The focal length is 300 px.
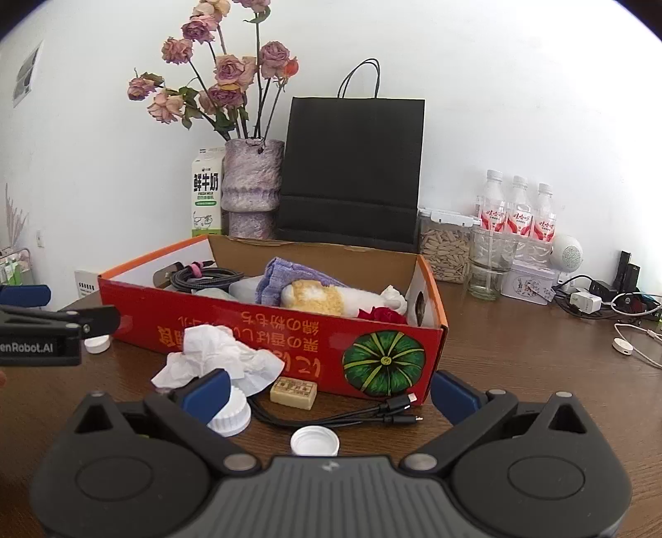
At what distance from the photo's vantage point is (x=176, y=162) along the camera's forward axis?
694 mm

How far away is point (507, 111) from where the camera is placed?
483 millimetres

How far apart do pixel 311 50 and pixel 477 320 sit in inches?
25.77

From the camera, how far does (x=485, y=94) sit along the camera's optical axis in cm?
48.2

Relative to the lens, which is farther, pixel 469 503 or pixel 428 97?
pixel 428 97

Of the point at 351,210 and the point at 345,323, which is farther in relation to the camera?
the point at 351,210

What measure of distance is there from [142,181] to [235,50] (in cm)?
45.8

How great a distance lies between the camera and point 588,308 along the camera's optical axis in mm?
434

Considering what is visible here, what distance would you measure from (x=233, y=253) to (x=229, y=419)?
0.323 metres

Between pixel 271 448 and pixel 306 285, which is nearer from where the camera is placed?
pixel 271 448

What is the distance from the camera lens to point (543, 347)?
0.326 meters

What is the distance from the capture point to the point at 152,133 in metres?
0.679

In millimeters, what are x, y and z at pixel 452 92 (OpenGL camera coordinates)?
(252, 433, -500)

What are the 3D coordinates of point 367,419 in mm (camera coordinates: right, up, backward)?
(25, -84, -203)

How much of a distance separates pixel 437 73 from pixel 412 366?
2.019 ft

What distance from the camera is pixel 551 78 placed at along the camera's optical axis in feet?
1.367

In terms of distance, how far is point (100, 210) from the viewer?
0.811 meters

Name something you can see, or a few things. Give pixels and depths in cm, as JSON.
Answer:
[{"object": "tissue", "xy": [219, 356], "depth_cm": 20.7}, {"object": "box", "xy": [290, 331], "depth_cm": 21.9}]
